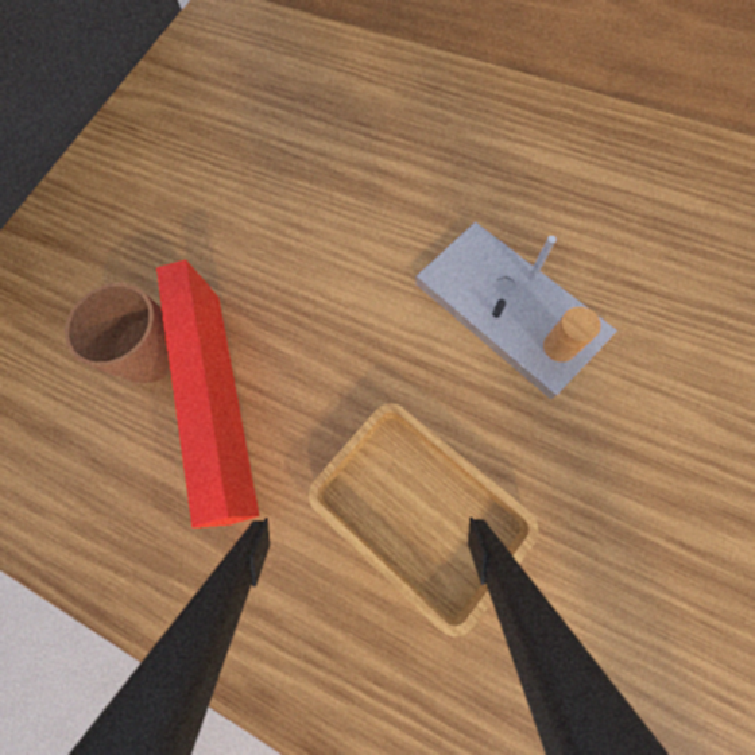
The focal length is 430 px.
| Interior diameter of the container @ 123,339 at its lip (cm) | 5.7 |
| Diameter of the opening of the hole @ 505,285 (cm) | 1.5 |
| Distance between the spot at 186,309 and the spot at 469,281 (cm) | 20.7 |
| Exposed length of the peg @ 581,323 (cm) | 4.0 |
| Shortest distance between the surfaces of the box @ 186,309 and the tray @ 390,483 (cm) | 4.1 |
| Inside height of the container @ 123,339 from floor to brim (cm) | 4.6 |
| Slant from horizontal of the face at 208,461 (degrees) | 0 |
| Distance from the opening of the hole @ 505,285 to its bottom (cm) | 0.3 |
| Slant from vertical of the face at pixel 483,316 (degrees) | 90 |
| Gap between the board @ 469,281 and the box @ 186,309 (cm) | 15.9 |
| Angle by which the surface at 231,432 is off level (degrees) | 90 |
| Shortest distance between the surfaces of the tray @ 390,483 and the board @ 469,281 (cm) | 7.9 |
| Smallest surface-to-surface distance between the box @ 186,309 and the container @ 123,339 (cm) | 0.9 |
